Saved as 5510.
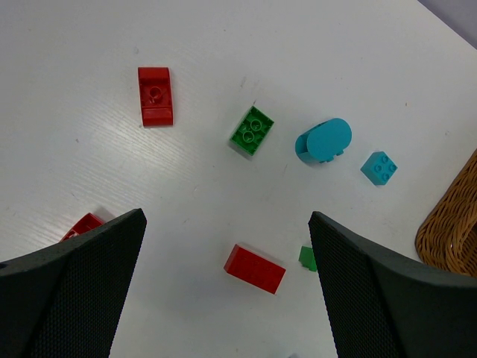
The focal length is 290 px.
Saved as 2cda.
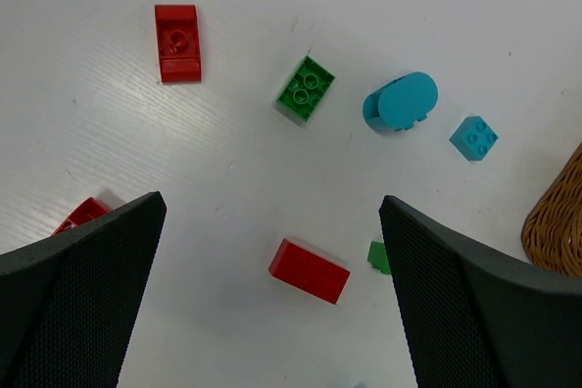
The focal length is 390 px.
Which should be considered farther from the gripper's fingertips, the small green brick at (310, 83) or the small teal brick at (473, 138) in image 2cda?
the small teal brick
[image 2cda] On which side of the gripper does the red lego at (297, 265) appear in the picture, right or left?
right
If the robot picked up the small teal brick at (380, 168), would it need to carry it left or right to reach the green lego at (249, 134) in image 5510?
left
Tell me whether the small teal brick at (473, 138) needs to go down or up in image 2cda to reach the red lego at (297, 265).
down
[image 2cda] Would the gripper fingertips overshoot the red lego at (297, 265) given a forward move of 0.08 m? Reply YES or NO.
YES
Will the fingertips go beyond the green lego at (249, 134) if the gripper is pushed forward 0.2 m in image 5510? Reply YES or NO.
YES
